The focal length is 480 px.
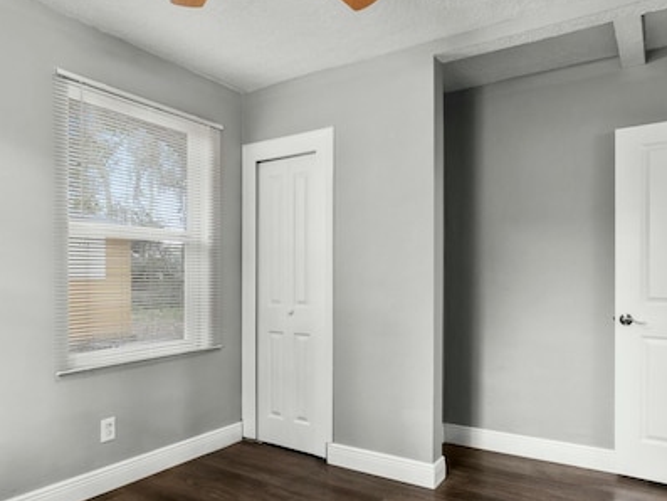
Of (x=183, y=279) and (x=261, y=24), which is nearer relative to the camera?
(x=261, y=24)

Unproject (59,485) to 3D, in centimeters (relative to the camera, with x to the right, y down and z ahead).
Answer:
(-139, 120, 245)

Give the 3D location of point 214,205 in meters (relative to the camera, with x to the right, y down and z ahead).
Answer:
(-0.80, -0.29, 3.36)

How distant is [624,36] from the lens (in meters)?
2.51

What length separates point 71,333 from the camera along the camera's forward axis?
257 centimetres

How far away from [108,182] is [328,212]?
4.17 ft

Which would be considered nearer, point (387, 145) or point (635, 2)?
point (635, 2)

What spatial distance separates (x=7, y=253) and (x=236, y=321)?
1.50 metres

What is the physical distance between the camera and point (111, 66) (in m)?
2.82

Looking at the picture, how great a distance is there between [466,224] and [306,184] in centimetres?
116

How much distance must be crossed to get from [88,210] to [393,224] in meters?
1.68

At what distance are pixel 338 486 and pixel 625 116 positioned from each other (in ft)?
9.10

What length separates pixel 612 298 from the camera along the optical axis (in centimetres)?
282

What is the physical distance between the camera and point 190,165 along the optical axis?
3221 millimetres

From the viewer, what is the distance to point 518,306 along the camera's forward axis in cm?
314

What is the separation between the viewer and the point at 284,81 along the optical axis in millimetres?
3408

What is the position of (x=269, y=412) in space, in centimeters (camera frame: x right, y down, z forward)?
(-45, 117, 338)

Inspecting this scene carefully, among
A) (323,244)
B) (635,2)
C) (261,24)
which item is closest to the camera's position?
(635,2)

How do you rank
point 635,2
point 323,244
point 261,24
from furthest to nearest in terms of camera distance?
point 323,244
point 261,24
point 635,2

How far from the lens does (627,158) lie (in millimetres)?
2695

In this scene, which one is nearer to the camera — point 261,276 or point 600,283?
point 600,283

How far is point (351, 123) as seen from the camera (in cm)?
307

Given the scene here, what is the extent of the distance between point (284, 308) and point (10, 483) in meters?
1.73
